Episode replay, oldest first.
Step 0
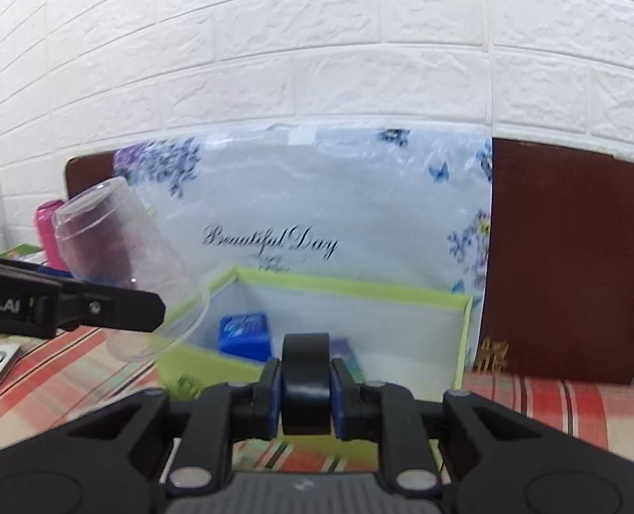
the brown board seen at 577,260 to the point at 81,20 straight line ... 752 mm.
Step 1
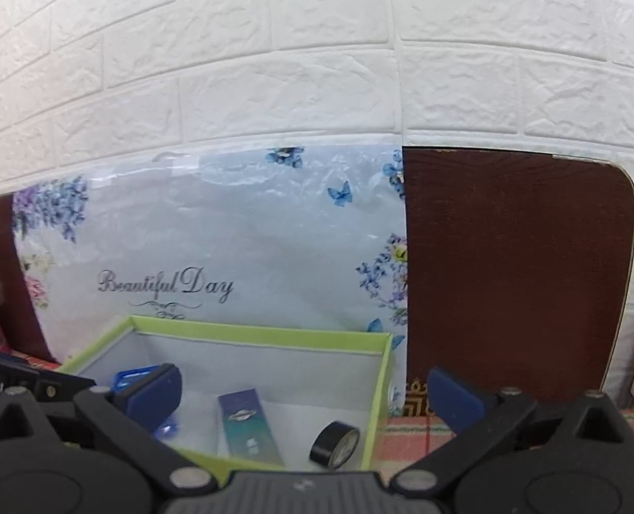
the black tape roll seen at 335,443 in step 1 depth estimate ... 271 mm.
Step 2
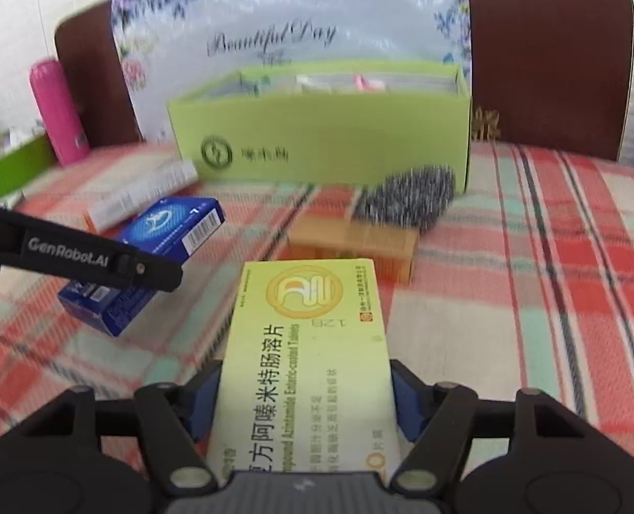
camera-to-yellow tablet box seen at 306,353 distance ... 132 mm.
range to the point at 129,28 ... 439 mm.
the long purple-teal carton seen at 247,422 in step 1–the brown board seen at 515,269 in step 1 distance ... 261 mm.
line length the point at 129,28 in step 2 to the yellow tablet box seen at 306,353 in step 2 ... 548 mm.
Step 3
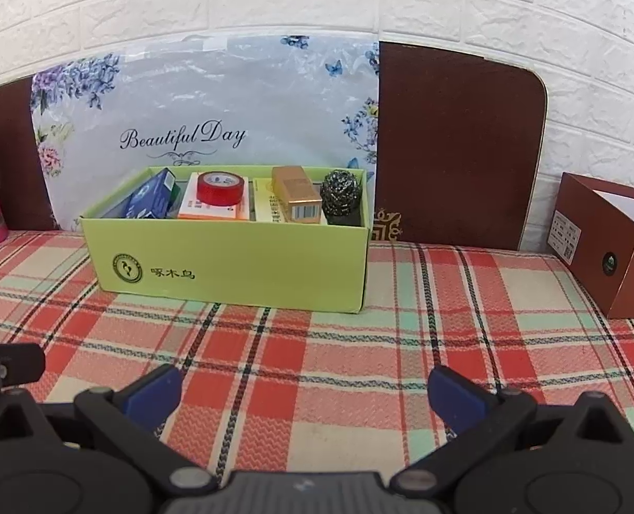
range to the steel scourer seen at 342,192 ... 383 mm.
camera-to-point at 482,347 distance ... 312 mm.
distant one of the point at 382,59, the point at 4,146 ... The point at 4,146.
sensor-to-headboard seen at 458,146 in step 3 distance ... 423 mm.
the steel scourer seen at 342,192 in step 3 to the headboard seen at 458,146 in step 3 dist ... 162 mm.
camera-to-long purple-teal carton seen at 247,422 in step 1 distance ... 311 mm.
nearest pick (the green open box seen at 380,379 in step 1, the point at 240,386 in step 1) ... The green open box seen at 380,379 in step 1.
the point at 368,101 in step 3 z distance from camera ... 409 mm.
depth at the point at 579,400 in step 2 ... 156 mm.
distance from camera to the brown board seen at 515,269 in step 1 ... 284 mm.
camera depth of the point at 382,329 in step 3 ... 335 mm.
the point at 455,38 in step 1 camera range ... 263 mm.
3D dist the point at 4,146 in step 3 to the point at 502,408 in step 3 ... 698 mm.
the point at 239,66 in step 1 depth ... 309 mm.
